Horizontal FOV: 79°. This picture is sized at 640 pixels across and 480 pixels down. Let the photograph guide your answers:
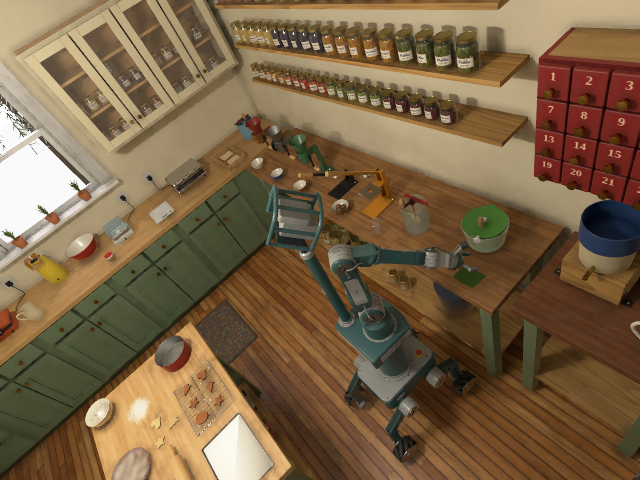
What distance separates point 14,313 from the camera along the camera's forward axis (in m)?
2.910

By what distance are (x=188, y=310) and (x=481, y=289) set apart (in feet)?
8.800

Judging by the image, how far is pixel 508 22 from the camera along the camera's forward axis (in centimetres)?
137.1

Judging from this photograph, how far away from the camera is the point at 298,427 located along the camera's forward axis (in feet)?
8.327

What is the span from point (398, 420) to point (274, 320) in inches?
55.42

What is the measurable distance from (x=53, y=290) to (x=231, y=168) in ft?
5.412

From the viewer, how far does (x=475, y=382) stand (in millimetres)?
2337

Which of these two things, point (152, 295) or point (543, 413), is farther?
point (152, 295)

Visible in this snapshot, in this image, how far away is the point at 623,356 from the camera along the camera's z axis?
1.390m

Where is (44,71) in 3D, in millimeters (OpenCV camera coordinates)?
(-1684, -1030, 2381)

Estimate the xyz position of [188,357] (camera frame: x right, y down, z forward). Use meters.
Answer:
(-0.701, 0.626, 2.077)

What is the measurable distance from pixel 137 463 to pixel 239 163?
220.2 centimetres

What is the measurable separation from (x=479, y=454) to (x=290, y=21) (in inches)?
105.75

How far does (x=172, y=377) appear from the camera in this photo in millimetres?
2041

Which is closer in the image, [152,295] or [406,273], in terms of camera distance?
[406,273]

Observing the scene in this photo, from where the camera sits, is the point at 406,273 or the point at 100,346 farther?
the point at 100,346

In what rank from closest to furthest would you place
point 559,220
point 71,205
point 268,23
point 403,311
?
point 559,220, point 268,23, point 403,311, point 71,205

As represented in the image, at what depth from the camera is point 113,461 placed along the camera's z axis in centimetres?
184.2

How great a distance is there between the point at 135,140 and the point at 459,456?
3.178 meters

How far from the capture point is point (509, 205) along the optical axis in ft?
6.615

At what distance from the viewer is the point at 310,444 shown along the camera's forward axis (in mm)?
2442

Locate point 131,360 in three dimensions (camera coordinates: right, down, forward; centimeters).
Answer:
(-164.9, 105.4, 340.9)

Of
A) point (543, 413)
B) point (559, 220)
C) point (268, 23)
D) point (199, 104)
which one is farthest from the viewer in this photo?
point (199, 104)
